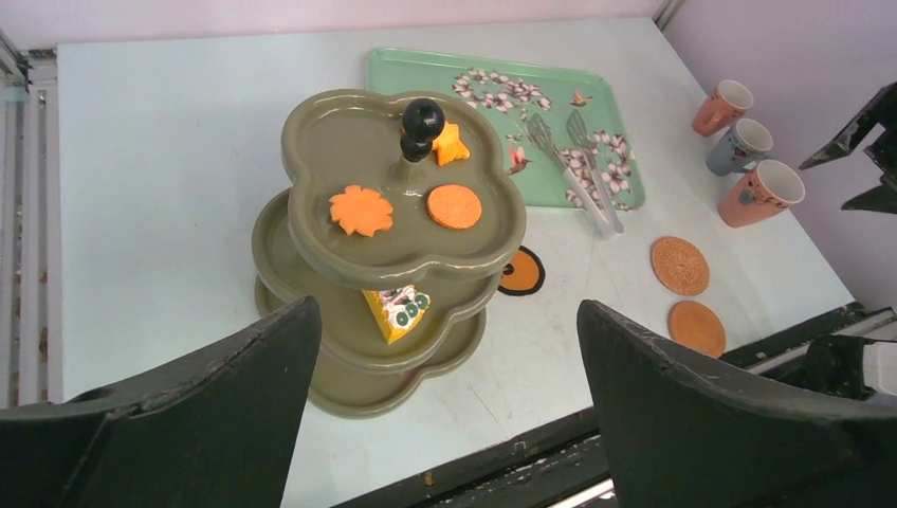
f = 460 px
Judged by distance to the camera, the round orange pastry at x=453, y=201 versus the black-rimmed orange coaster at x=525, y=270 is closer.
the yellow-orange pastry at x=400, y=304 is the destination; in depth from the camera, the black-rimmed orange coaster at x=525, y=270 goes closer
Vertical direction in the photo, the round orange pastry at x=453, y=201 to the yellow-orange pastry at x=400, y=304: down.
